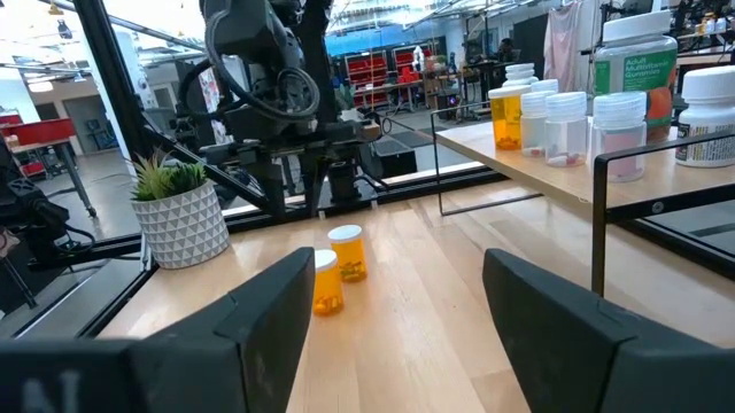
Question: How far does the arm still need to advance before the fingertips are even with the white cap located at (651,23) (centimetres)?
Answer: It's 27.0 centimetres.

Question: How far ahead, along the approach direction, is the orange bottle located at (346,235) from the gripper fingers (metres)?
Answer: 0.347 metres more.

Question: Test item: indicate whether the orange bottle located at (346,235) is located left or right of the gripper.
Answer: Left.

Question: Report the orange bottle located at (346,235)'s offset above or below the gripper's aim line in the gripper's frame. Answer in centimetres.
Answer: The gripper should go 15.0 centimetres down.

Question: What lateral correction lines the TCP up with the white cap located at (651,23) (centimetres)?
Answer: Approximately 24.2 centimetres to the right.

